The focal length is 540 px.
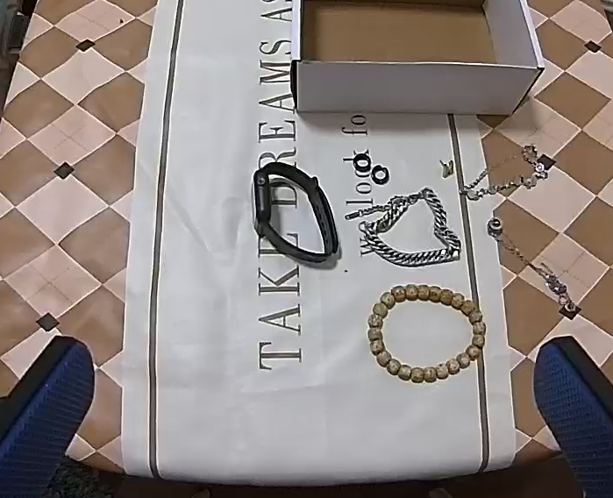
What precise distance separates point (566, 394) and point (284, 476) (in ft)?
0.93

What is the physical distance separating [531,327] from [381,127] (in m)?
0.19

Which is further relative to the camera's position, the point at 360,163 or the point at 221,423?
the point at 360,163

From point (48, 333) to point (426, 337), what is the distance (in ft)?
0.88

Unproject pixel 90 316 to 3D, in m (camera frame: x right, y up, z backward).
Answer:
(-0.154, -0.051, -0.363)

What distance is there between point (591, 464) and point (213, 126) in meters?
0.37

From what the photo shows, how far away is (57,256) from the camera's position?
374mm

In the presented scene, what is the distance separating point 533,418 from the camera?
1.143 feet

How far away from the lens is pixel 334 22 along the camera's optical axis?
1.411 ft

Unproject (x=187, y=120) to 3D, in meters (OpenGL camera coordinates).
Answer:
(-0.094, 0.099, -0.406)

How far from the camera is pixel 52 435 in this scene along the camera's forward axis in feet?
0.30

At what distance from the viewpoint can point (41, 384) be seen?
92 millimetres

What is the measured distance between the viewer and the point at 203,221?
38.4 centimetres

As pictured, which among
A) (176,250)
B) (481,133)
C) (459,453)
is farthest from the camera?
(481,133)

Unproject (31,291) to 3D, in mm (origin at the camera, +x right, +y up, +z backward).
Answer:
(-205, -36, -366)

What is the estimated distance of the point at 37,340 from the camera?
356 millimetres

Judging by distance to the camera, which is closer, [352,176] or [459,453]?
[459,453]

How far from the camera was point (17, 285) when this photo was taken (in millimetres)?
367

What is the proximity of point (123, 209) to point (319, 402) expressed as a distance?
0.650 ft

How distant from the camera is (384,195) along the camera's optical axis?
0.39 metres

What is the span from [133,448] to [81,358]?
0.878 feet

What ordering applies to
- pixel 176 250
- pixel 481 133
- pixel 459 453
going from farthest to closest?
pixel 481 133 > pixel 176 250 > pixel 459 453

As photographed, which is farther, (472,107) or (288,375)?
(472,107)
